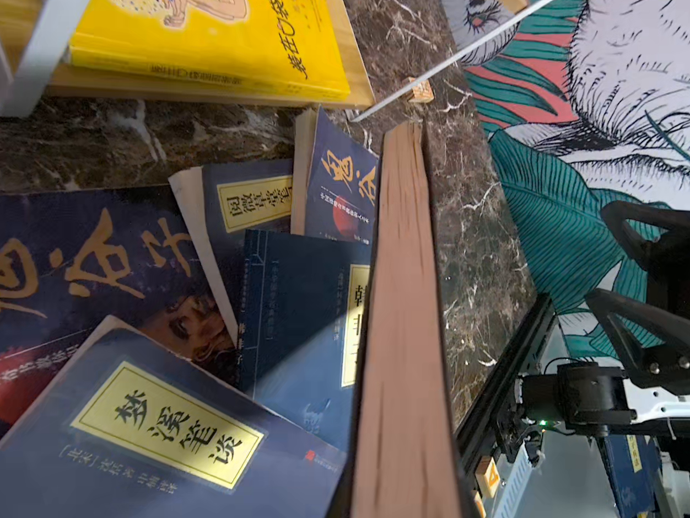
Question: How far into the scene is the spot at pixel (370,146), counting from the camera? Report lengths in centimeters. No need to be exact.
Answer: 44

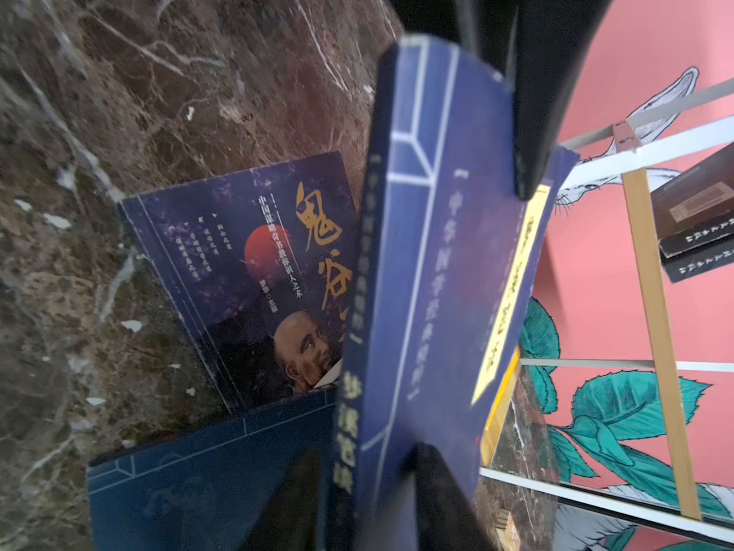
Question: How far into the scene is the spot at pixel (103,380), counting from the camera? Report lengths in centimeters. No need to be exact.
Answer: 15

